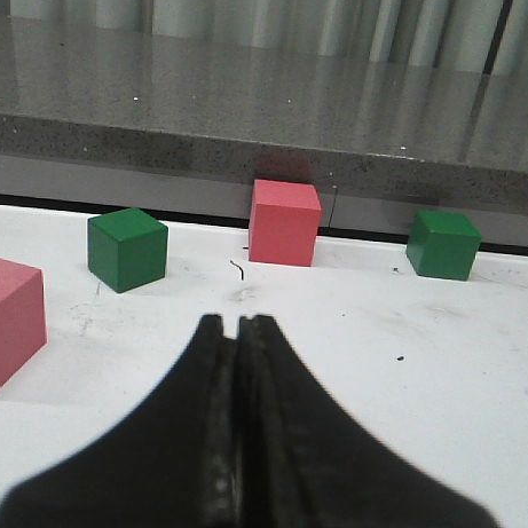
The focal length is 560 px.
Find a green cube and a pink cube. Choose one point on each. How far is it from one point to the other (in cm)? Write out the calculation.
Green cube: pixel (443, 245), depth ≈ 52.4 cm
Pink cube: pixel (285, 221), depth ≈ 50.8 cm
Offset across the image ≈ 15.0 cm
Depth offset = 52.4 − 50.8 = 1.6 cm
Distance = √(offset across the image² + depth offset²) = √(15.0² + 1.6²) = 15.1 cm
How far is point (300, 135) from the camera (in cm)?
58.6
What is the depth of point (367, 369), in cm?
40.5
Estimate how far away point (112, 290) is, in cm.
45.8
